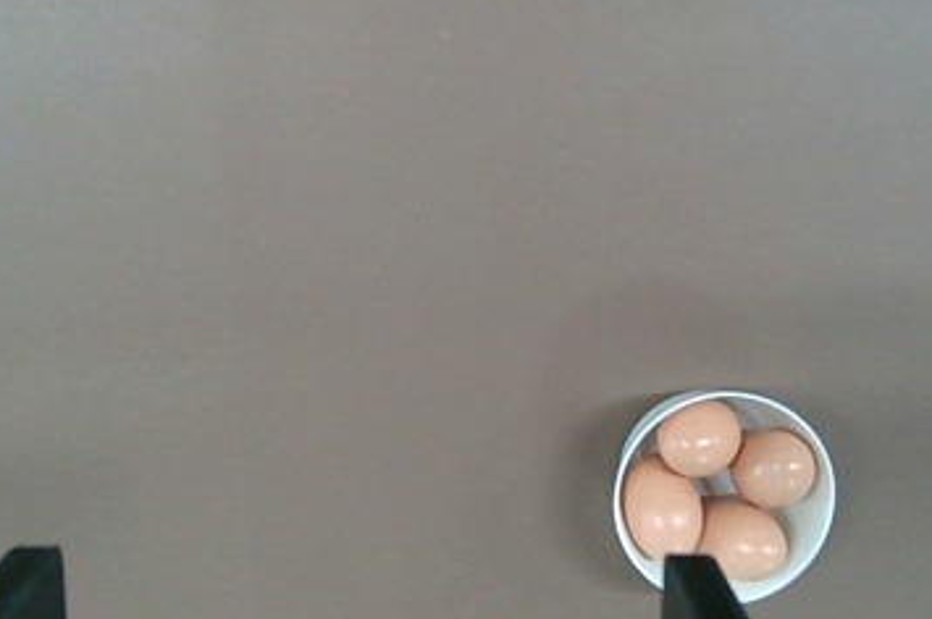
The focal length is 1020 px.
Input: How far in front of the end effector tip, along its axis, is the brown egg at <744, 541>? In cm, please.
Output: roughly 33.9 centimetres
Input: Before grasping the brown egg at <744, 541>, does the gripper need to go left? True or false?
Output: false
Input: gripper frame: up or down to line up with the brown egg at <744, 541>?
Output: down
